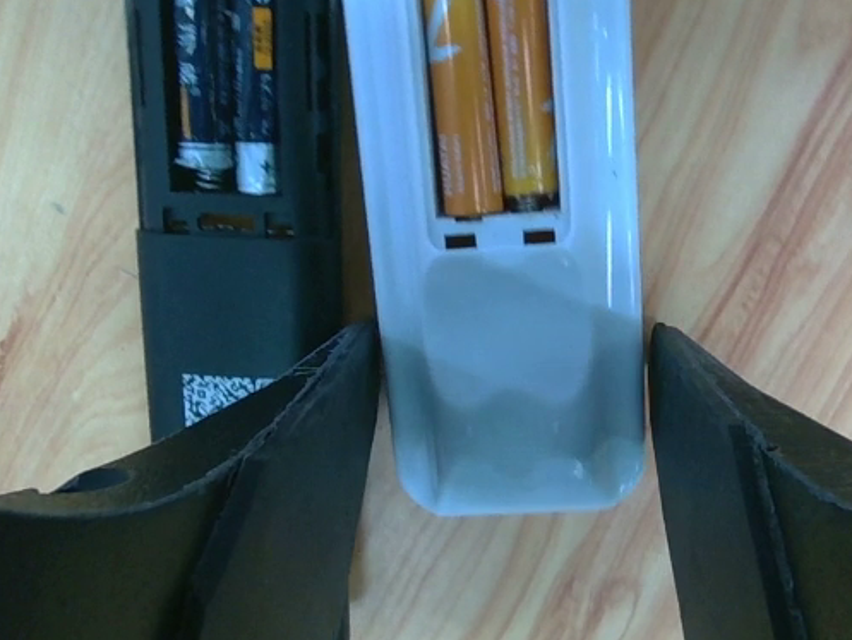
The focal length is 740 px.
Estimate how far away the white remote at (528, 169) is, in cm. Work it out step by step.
True span ≈ 4.6 cm
Edges: (363, 176), (634, 165)
Span in pixels = √((634 - 363)² + (176 - 165)²) = 271 px
Depth = focal length · true span / span in pixels = 740 · 4.6 / 271 = 12.6 cm
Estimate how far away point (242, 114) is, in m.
0.132
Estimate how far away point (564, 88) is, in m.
0.120
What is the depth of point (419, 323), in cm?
13.0
